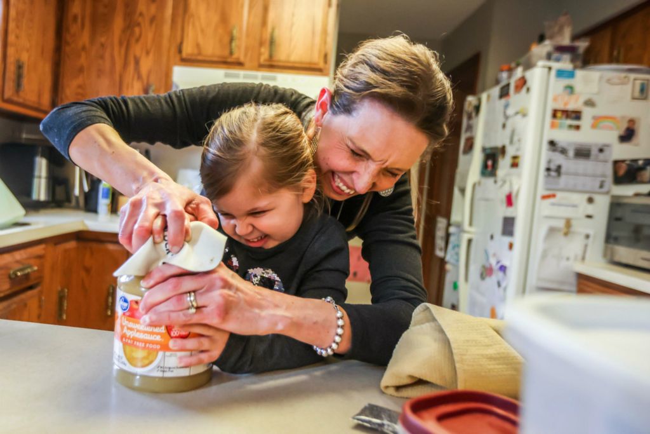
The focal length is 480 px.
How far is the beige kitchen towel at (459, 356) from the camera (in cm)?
61.4
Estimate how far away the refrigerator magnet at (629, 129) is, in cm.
244.1
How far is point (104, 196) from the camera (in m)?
2.637
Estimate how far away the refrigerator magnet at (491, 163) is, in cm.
305.3
